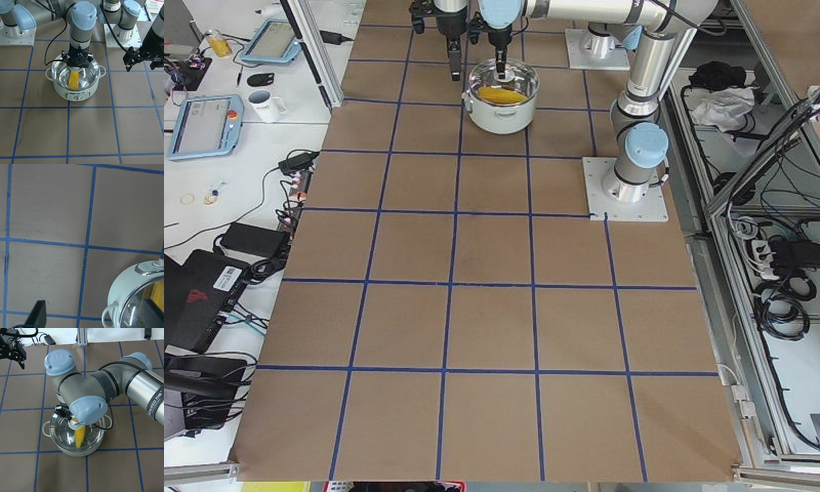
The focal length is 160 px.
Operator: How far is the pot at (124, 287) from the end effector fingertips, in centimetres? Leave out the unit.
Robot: 27.5
